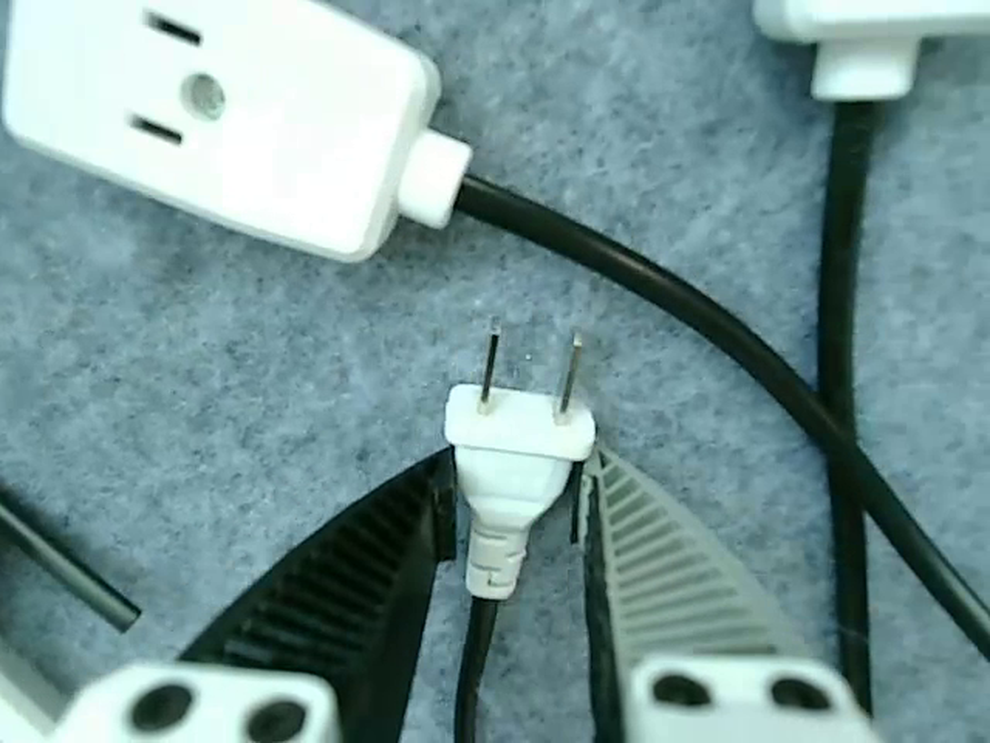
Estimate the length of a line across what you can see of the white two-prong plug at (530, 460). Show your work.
Physical size ≈ 2.2 cm
Edges: (457, 471), (590, 452)
Size in pixels = √((590 − 457)² + (471 − 452)²) = 134 px
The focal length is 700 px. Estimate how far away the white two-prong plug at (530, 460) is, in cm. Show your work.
Depth = focal length × physical size / size in pixels = 700 × 2.2 / 134 = 11.5 cm
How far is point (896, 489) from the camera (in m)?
0.124
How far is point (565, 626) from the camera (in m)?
0.139
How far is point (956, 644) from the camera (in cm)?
13.6
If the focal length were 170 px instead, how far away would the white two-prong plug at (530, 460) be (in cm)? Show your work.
Depth = focal length × physical size / size in pixels = 170 × 2.2 / 134 = 2.8 cm
